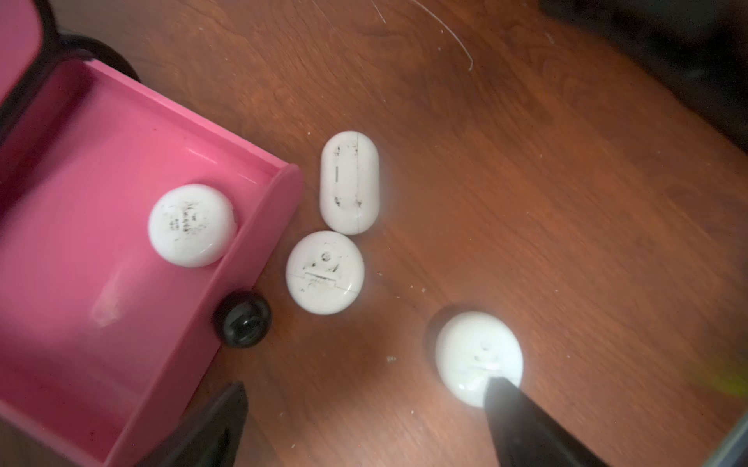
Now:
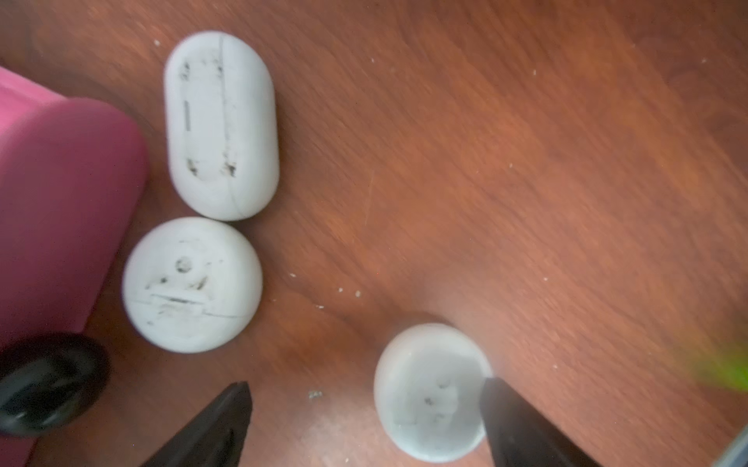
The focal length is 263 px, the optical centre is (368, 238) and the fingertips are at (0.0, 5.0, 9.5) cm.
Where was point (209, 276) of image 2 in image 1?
[340, 264]
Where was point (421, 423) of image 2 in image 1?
[470, 372]
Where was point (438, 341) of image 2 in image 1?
[482, 320]
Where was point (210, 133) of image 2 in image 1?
[349, 183]
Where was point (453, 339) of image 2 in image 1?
[492, 322]
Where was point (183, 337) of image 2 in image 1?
[321, 300]
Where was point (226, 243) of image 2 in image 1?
[349, 246]
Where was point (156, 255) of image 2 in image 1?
[310, 250]
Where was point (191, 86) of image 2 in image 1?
[340, 158]
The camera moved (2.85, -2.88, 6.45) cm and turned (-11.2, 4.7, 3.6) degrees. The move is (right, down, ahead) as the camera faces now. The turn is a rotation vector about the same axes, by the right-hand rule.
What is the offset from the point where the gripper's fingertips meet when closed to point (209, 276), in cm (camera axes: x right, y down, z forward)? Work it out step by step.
Same point in image 1: (340, 264)
Lens distortion: small
With the camera's turn undone = (340, 264) rotated by (11.2, -4.7, -3.6) degrees = (318, 215)
Shift in x = 318 - 209 = 109 px
Pixels from centre = 318 - 368 = -50 px
Depth = (focal length * move right - pixels from centre * move ahead) / shift = (263 * 2.85 - (-50) * 6.45) / 109 = (749.55 - (-322.5)) / 109 = 1072.05 / 109 = 9.8 cm
Right of the camera = (x - centre x) * depth / focal length = (209 - 368) * 9.8 / 263 = -5.9 cm
Down from the camera = (y - centre y) * depth / focal length = (276 - 238) * 9.8 / 263 = 1.4 cm
From the fingertips = (right, down, depth) - fingertips = (-5.9, 1.4, 9.8) - (0.0, 5.0, 9.5) = (-5.9, -3.6, 0.3) cm
If I closed now, would that point be between the fingertips? no
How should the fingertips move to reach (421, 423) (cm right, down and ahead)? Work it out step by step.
Same point in image 1: (470, 372)
Lens distortion: small
With the camera's turn undone = (470, 372) rotated by (11.2, -4.7, -3.6) degrees = (445, 305)
Shift in y = 305 - 423 = -118 px
Pixels from centre = 305 - 238 = 67 px
Depth = (focal length * move down - pixels from centre * move ahead) / shift = (263 * (-2.88) - 67 * 6.45) / (-118) = (-757.44 - 432.15) / (-118) = -1189.59 / (-118) = 10.1 cm
Right of the camera: about 2.0 cm
Down from the camera: about 6.7 cm
From the fingertips = (right, down, depth) - fingertips = (2.0, 6.7, 10.1) - (0.0, 5.0, 9.5) = (2.0, 1.7, 0.6) cm
If I closed now, would that point be between the fingertips? maybe
